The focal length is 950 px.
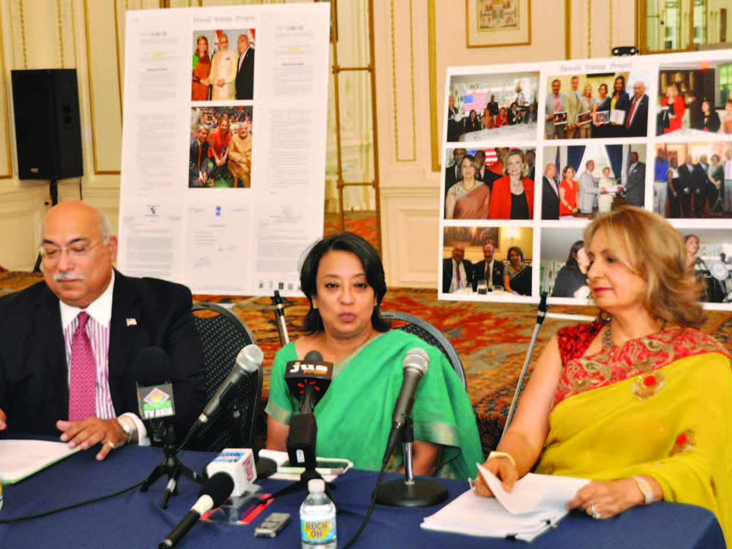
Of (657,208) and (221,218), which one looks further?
(221,218)

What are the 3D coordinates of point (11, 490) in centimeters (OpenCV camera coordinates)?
(-73, 45, 198)

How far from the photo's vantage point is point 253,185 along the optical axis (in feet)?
12.7

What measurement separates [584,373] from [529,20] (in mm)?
4813

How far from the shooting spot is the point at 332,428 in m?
2.34

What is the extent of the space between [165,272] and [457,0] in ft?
12.2

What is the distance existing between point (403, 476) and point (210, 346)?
1258 mm

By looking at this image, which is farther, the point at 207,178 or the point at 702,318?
the point at 207,178

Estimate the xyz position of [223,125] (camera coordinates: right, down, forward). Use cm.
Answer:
(-59, -62, 395)

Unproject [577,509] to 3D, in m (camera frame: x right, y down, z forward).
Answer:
(0.38, 0.42, 1.69)

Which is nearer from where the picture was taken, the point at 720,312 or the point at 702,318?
the point at 702,318

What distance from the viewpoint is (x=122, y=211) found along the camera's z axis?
13.3 ft

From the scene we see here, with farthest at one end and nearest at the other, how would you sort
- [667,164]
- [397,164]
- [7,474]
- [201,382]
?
[397,164]
[667,164]
[201,382]
[7,474]

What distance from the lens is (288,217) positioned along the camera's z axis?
150 inches

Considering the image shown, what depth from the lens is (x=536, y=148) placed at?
343 cm

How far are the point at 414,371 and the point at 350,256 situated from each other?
0.76 meters

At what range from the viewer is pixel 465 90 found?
359 centimetres

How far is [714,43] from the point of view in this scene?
7.31 meters

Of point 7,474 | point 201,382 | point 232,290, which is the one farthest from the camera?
point 232,290

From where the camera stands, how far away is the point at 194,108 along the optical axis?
13.0 feet

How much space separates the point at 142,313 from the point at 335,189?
8.55m

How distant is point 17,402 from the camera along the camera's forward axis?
8.70 ft

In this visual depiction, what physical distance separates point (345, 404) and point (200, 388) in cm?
53
